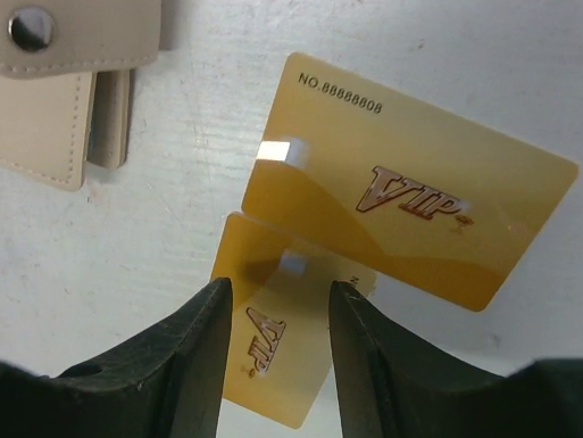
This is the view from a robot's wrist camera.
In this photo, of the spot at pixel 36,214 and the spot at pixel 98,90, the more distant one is the spot at pixel 36,214.
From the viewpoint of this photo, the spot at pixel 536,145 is 119 mm away.
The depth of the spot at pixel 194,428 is 87 mm.
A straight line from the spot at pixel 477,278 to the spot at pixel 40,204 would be 158 mm long.
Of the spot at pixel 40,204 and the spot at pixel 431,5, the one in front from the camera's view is the spot at pixel 431,5.
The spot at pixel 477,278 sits 138 mm from the camera.
